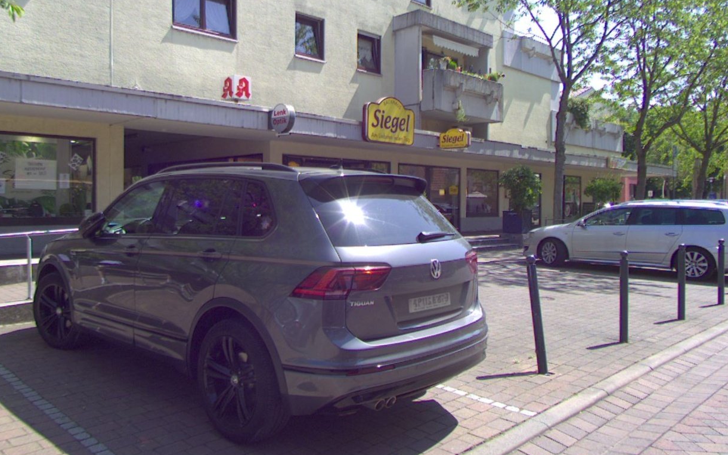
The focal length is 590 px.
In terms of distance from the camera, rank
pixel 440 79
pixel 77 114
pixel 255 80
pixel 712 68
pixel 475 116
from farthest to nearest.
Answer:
pixel 712 68, pixel 475 116, pixel 440 79, pixel 255 80, pixel 77 114

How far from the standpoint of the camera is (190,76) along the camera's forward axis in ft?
45.7

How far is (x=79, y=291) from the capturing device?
4.78 meters

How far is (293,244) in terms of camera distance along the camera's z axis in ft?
10.7

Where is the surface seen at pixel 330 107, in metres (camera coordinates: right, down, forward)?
(-1.04, -3.43, 17.58)

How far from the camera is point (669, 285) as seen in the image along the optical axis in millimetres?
11138

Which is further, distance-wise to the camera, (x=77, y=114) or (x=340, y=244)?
(x=77, y=114)

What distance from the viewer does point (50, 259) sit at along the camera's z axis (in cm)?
514

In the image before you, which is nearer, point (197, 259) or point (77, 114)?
point (197, 259)

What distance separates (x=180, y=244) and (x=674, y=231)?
11.4m

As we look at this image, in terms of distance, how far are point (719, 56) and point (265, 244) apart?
895 inches

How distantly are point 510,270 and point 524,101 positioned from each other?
15296 mm

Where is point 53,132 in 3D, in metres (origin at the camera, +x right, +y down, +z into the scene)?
(-6.45, -1.91, 11.49)

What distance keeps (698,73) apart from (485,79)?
7824mm

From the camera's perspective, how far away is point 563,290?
10016 millimetres

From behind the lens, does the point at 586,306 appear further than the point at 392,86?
No

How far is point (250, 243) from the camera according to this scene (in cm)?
346

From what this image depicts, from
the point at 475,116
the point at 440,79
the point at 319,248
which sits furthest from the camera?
the point at 475,116

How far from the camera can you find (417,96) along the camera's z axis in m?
19.3

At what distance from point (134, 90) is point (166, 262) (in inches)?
308

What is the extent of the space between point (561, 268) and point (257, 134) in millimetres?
7520

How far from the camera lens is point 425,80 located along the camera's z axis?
1921 centimetres

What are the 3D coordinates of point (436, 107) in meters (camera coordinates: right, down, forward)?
(2.22, -3.63, 18.97)
